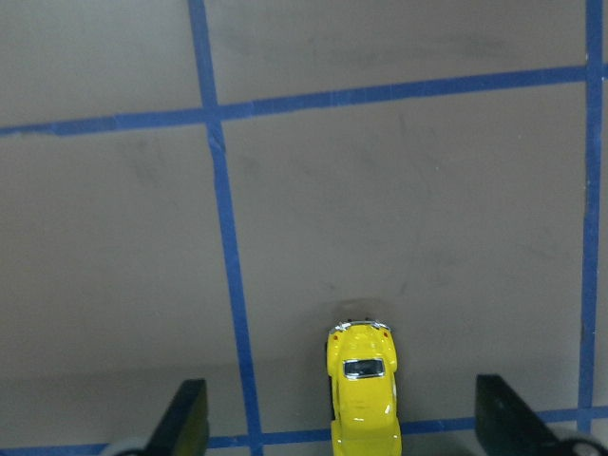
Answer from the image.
Estimate how far the spot at pixel (47, 428) lies from the spot at pixel (476, 341) in the physical scene. Report lengths in mm. Roughly is fine. Answer in a sentence. The straight-line distance between the spot at pixel (476, 341) and the spot at pixel (47, 428) is 323 mm.
which one closer to camera, the spot at pixel (217, 401) or the spot at pixel (527, 122)? Answer in a sentence. From the camera's viewpoint, the closer of the spot at pixel (217, 401) and the spot at pixel (527, 122) is the spot at pixel (527, 122).
Depth of the spot at pixel (428, 139) from the viewer in mm? Roughly is fine. Answer in a sentence. Judging by eye, the spot at pixel (428, 139) is 281 mm from the camera.
Say how far the spot at pixel (217, 401) is from the spot at pixel (527, 122). Report lengths in mm. Roughly is fine. Answer in a sentence. The estimated distance from the spot at pixel (527, 122) to the spot at pixel (217, 401) is 285 mm.
